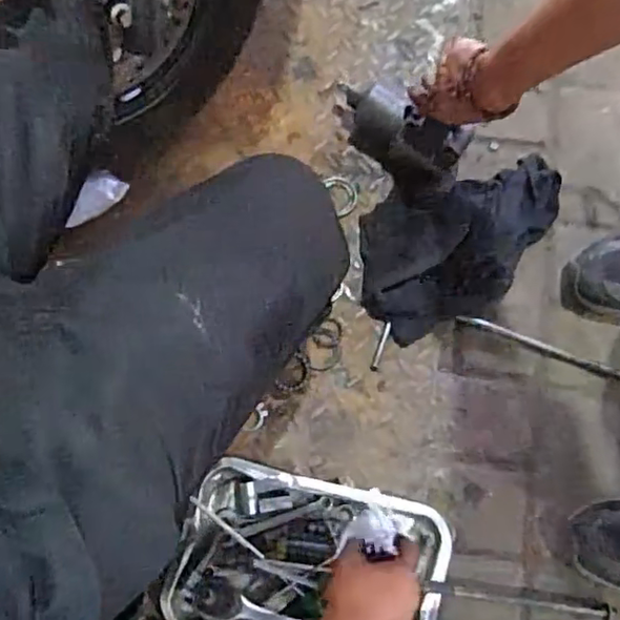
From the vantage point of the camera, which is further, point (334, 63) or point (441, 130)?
point (334, 63)

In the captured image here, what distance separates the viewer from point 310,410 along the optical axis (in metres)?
0.790

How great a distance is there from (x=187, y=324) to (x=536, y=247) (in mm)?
547

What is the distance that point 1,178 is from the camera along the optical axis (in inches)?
18.53

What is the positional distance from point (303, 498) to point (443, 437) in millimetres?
192

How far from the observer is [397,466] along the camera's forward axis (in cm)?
77.7

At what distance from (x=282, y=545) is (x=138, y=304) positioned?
38.1cm

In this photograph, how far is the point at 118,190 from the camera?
801 mm

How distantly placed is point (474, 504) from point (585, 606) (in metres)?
0.166

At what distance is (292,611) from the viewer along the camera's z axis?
689mm

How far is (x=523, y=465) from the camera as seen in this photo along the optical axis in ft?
2.550

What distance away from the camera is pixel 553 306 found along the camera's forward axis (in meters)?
0.826

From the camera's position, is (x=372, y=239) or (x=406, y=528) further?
(x=372, y=239)

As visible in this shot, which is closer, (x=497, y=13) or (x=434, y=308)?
(x=434, y=308)

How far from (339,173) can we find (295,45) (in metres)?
0.208

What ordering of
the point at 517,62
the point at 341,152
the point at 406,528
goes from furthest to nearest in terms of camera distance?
1. the point at 341,152
2. the point at 406,528
3. the point at 517,62

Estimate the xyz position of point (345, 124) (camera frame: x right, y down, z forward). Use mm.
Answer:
(47, -250, 872)

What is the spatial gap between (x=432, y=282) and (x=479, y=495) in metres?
0.265

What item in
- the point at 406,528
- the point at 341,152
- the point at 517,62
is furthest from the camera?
the point at 341,152

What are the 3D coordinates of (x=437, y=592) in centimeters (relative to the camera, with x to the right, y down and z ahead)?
(14.4, 31.9, 70.8)

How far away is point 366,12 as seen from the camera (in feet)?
3.024

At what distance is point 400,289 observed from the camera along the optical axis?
792 mm

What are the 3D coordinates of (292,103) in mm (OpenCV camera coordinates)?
(-24, -284, 886)
